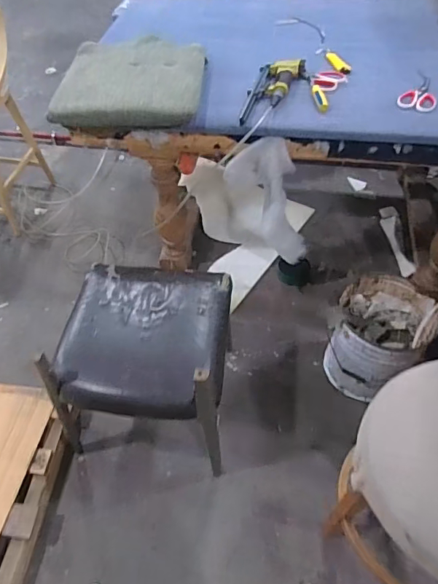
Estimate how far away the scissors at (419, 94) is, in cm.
136.5
